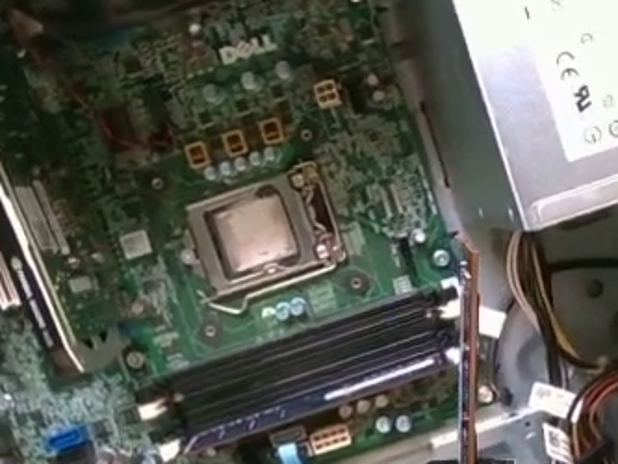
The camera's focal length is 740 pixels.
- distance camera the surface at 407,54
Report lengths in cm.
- 35.9 centimeters
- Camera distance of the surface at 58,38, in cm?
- 36.1 centimeters
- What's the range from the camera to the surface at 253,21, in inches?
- 14.2 inches
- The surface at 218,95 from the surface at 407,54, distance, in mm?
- 92 millimeters
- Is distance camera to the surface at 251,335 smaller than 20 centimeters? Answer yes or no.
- no
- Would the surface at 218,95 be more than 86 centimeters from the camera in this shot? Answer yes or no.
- no
